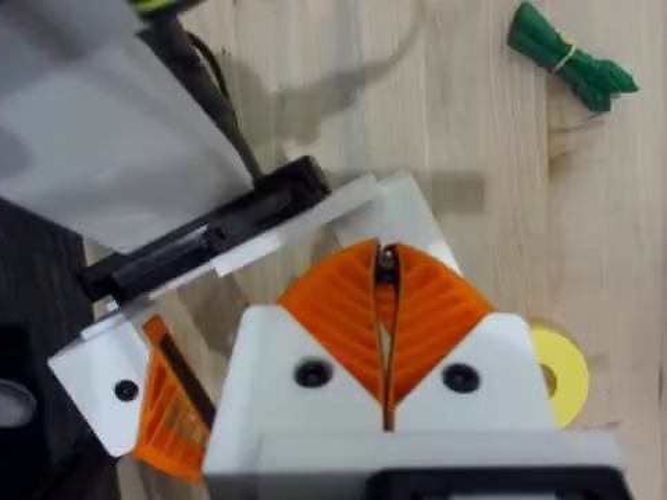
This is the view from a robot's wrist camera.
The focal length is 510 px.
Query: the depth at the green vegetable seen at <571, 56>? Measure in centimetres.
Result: 34.8 cm
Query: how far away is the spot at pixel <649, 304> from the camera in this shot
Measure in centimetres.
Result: 39.7 cm
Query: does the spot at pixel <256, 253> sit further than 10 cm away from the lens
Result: yes
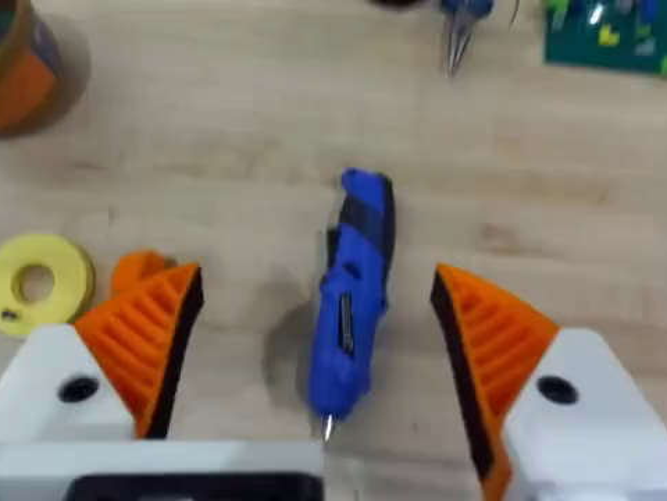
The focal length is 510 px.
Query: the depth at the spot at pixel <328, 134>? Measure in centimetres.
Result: 47.2 cm
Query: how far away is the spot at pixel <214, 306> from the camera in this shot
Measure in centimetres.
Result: 43.2 cm
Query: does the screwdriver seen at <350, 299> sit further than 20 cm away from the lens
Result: yes
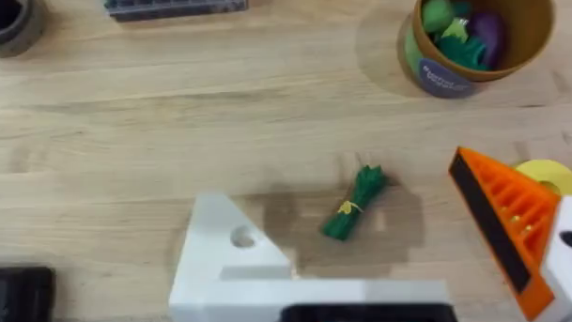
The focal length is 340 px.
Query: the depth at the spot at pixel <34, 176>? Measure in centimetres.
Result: 45.2 cm
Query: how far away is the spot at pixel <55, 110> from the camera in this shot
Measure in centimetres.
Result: 47.2 cm
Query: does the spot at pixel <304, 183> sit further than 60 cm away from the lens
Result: no
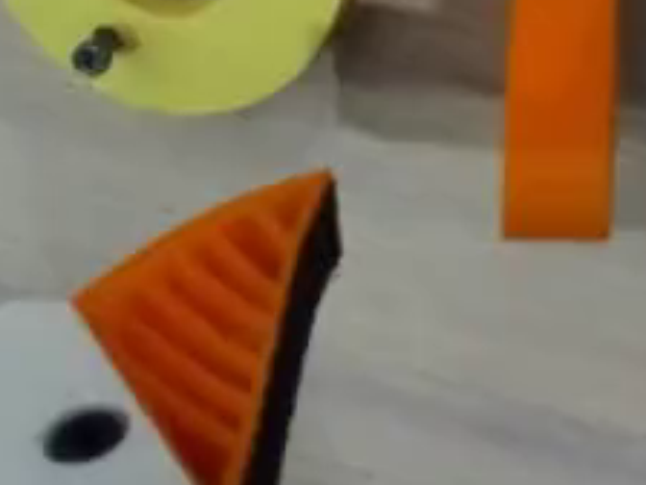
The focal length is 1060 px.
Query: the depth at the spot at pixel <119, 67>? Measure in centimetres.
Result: 27.9 cm
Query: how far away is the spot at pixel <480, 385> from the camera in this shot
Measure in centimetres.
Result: 32.5 cm
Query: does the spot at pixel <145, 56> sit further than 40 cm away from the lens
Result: no
